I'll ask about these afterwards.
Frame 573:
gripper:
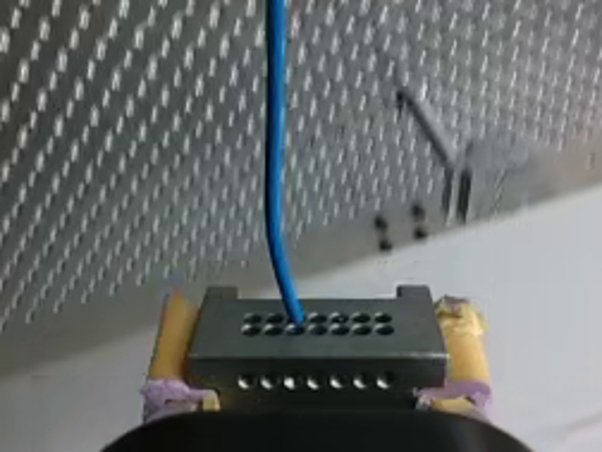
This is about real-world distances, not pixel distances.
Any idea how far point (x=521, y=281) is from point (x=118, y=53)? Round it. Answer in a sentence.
I'd say 0.48m.
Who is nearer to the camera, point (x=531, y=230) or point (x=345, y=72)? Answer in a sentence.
Point (x=345, y=72) is nearer the lens.
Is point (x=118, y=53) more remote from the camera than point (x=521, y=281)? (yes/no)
No
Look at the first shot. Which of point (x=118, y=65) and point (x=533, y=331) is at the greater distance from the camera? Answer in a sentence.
Point (x=533, y=331), it's more distant.
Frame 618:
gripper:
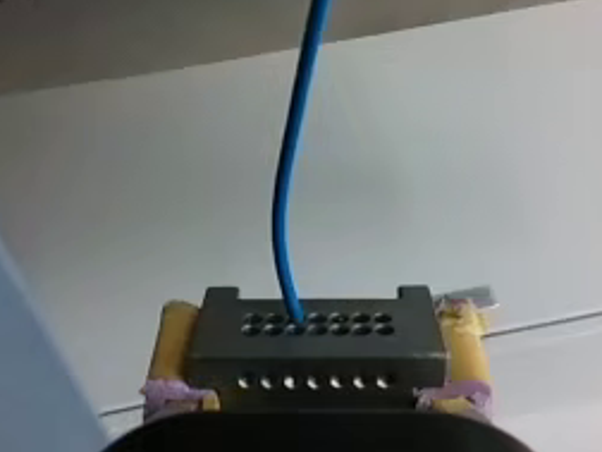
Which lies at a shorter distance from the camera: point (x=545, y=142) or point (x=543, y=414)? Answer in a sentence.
That's point (x=545, y=142).
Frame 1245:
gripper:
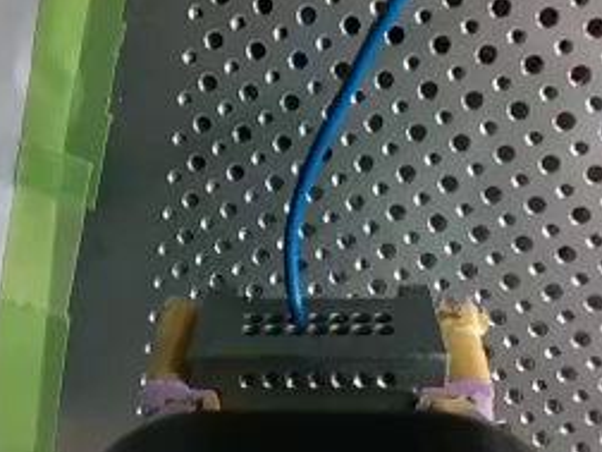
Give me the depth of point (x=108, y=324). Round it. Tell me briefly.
Roughly 0.39m from the viewpoint.
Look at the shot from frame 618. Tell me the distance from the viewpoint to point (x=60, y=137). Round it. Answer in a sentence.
Point (x=60, y=137) sits about 0.65m away.
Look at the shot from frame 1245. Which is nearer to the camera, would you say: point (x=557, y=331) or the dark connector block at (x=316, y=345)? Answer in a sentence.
The dark connector block at (x=316, y=345) is closest.
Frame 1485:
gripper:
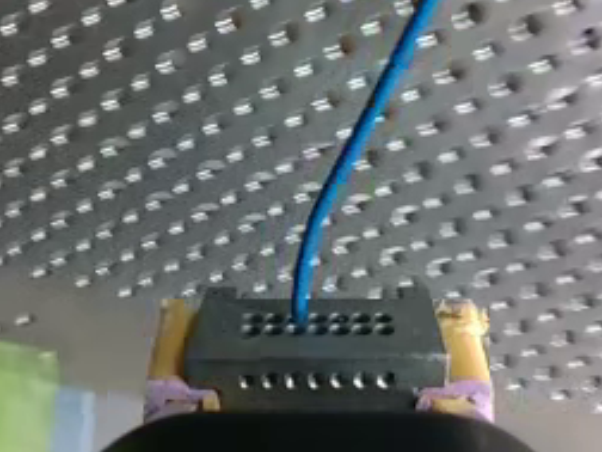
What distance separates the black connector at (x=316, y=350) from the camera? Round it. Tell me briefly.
Looks like 0.11m.
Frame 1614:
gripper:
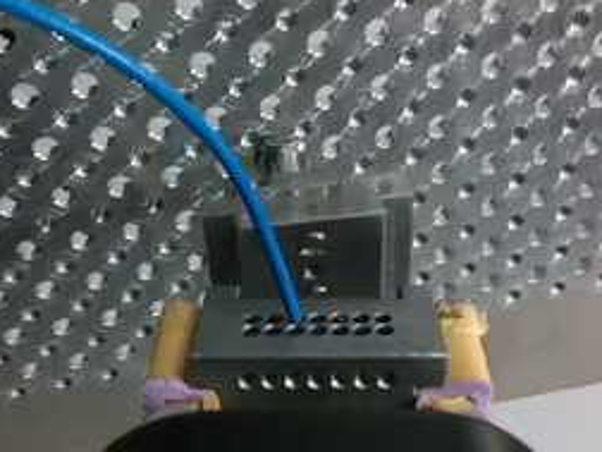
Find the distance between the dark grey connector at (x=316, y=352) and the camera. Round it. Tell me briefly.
0.11m from the camera.
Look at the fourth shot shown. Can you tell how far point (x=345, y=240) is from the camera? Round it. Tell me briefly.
Maybe 0.30m.
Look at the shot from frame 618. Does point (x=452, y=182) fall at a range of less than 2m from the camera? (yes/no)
Yes
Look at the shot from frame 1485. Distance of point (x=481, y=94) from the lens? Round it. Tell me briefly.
Somewhere near 0.25m.
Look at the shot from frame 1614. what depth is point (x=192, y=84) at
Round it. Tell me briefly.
0.25m from the camera.
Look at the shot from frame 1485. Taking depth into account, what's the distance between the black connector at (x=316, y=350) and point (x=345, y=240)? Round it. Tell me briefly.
Best guess: 0.18m.
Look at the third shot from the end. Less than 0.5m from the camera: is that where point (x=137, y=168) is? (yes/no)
Yes
